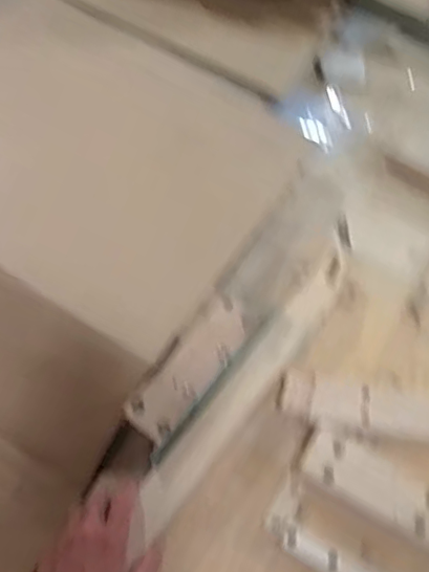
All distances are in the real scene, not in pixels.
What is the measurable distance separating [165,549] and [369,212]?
494 millimetres

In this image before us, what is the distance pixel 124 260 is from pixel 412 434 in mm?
429

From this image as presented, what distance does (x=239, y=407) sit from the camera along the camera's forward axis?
2.031 feet

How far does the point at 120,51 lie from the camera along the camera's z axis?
858 millimetres

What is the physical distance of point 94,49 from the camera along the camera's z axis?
852mm

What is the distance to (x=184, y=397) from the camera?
60.1cm

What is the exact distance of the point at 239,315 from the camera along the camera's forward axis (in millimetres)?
636

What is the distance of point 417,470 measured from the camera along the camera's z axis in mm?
641

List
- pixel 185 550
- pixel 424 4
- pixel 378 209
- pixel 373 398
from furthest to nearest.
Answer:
pixel 424 4
pixel 378 209
pixel 373 398
pixel 185 550

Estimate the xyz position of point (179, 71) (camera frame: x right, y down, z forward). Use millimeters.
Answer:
(-50, -309, 863)

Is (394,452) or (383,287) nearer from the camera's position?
(394,452)

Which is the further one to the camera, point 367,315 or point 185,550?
point 367,315

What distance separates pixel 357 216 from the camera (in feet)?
2.633

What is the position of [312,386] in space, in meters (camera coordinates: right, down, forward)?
(0.106, 0.109, 0.642)

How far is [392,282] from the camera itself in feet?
2.403

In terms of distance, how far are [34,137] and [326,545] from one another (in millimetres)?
617

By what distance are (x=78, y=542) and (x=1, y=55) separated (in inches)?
24.88

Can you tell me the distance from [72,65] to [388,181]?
46.6 centimetres

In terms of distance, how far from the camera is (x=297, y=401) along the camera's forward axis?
63.4 centimetres

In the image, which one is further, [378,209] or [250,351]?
[378,209]

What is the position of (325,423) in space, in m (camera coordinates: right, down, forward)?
(0.116, 0.144, 0.618)

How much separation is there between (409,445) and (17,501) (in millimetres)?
426

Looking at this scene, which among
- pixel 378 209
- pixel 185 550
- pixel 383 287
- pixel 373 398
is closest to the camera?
pixel 185 550
